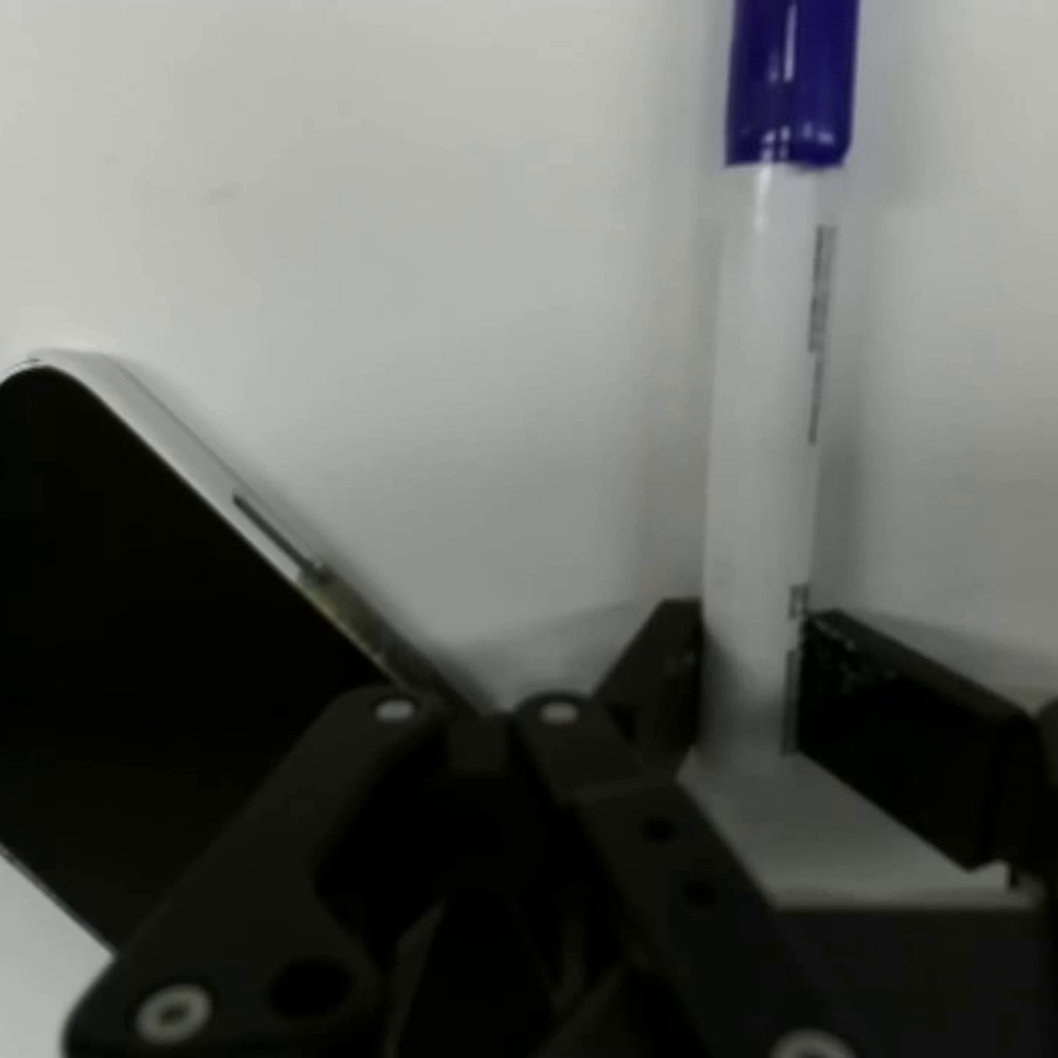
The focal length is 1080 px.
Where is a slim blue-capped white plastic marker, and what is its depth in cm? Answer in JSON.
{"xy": [767, 431], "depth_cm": 14.4}
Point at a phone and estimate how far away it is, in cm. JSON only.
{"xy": [88, 641], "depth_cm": 16.7}
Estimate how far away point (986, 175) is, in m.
0.147
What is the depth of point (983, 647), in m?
0.163
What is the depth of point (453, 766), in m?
0.114
